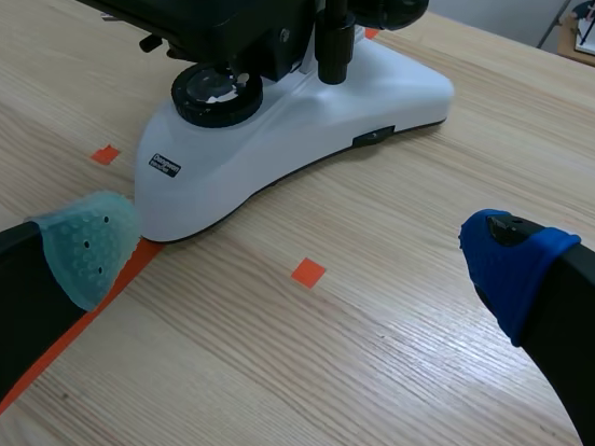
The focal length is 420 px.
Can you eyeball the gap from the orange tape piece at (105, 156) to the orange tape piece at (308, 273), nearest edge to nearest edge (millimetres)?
194
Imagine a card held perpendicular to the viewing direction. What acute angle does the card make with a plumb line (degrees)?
56
